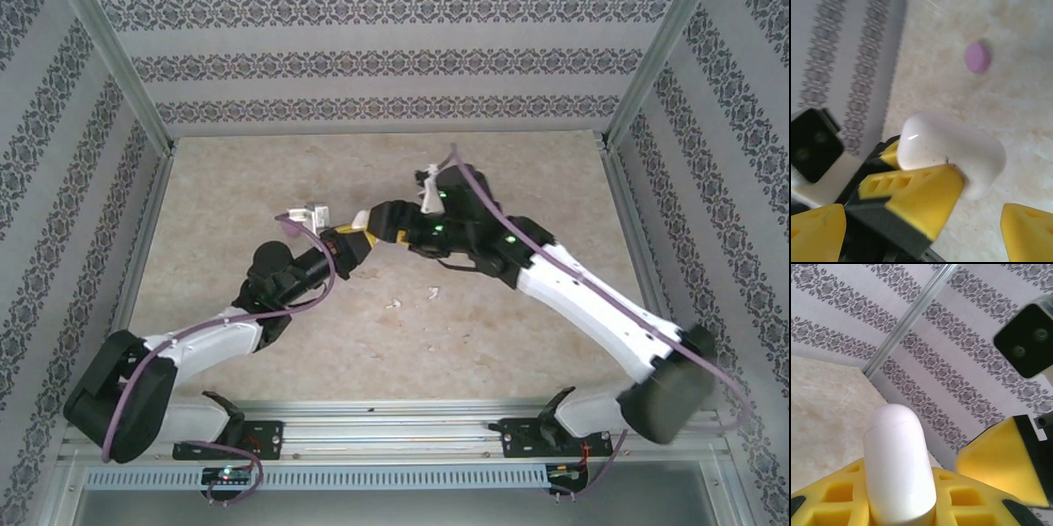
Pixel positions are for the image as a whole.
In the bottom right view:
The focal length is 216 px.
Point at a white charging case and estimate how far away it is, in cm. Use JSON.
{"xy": [898, 460], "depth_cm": 6.1}
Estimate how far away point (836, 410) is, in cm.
53.2
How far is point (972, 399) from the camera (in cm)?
70.8
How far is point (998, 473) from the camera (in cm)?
13.2
